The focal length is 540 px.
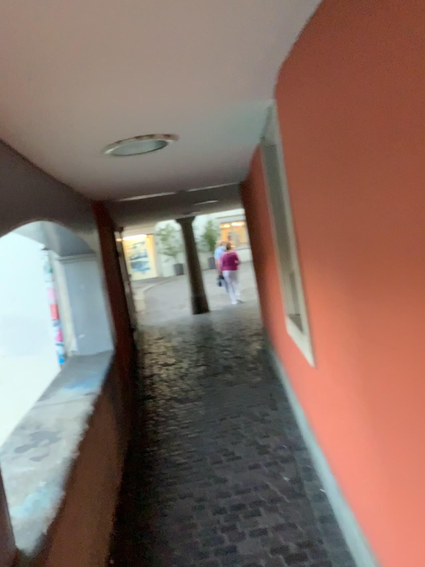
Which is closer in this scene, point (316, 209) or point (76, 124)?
point (316, 209)

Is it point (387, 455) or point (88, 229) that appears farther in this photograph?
point (88, 229)

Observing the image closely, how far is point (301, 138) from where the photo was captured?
1.72 m

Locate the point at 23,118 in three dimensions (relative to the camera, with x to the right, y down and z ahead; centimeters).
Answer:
(-68, -59, 193)

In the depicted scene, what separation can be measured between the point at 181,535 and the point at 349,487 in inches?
39.3

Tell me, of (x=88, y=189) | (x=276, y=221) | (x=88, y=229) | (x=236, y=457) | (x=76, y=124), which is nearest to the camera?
(x=76, y=124)

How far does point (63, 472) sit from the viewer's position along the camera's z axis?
215cm

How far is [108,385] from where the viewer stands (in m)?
3.86

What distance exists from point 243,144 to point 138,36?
2.01 m

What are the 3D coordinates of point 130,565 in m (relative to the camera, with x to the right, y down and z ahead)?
(-0.37, 1.28, 2.44)

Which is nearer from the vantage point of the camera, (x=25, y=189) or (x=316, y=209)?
(x=316, y=209)

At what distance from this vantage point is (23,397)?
3053mm

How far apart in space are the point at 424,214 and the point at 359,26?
0.44m

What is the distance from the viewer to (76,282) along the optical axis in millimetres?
4555

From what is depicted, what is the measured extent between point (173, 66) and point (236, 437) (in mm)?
2774

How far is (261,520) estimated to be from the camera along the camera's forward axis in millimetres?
2629

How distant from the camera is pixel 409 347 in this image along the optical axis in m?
1.22

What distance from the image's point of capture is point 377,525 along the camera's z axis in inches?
65.1

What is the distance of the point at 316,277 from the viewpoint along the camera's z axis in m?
1.96

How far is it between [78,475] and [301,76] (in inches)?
68.5

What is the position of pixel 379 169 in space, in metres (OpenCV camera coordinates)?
(0.37, -0.25, 1.20)

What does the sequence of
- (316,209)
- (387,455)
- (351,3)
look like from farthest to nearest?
1. (316,209)
2. (387,455)
3. (351,3)

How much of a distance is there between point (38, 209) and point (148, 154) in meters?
0.71
